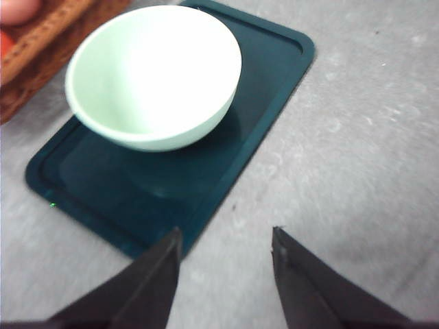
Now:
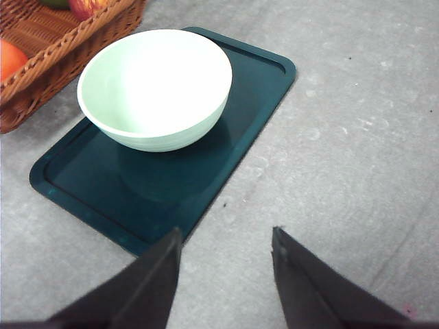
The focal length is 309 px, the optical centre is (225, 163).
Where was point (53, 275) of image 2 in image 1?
[54, 283]
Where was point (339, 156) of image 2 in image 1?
[362, 151]
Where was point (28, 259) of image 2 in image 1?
[28, 266]
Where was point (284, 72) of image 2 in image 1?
[301, 51]
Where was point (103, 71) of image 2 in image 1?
[96, 58]
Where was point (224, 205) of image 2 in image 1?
[234, 207]
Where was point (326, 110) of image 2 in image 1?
[348, 95]
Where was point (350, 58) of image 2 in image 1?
[377, 33]
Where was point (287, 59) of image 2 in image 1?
[305, 35]
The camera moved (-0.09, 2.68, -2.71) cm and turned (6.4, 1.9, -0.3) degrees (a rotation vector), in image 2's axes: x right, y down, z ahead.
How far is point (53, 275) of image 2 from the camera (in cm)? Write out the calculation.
In image 1: (54, 283)
Lens distortion: small
With the camera's turn undone = (54, 283) rotated by (-6.4, -1.9, 0.3) degrees = (30, 327)
Shift in y = 327 - 275 = 52 px
Pixels from centre = 327 - 163 = 164 px
Depth = (focal length * move down - pixels from centre * move ahead) / shift = (309 * 2.68 - 164 * (-2.71)) / 52 = (828.12 - (-444.44)) / 52 = 1272.56 / 52 = 24.5 cm
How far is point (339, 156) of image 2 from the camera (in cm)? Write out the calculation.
In image 1: (362, 151)
Lens distortion: small
With the camera's turn undone = (362, 151) rotated by (-6.4, -1.9, 0.3) degrees = (350, 186)
Shift in y = 186 - 156 = 30 px
Pixels from centre = 186 - 163 = 23 px
Depth = (focal length * move down - pixels from centre * move ahead) / shift = (309 * 2.68 - 23 * (-2.71)) / 30 = (828.12 - (-62.33)) / 30 = 890.45 / 30 = 29.7 cm
